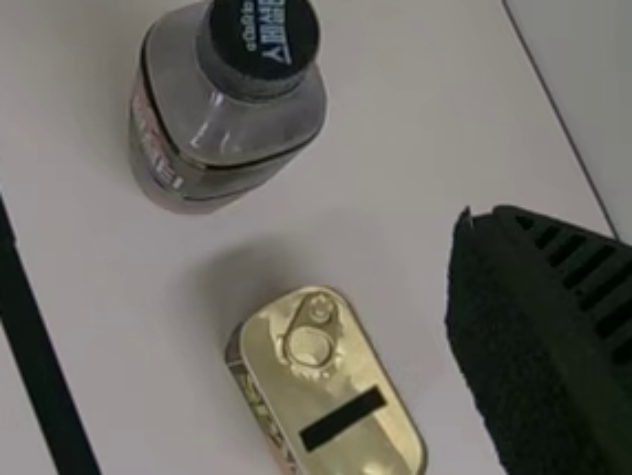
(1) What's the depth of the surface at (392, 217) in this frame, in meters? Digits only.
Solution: 0.46
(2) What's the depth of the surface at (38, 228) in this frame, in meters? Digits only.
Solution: 0.41
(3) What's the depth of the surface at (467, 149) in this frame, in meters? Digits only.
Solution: 0.48
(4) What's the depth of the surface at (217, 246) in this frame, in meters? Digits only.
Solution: 0.43
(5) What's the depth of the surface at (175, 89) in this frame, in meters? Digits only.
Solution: 0.31
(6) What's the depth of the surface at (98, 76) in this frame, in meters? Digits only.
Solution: 0.43
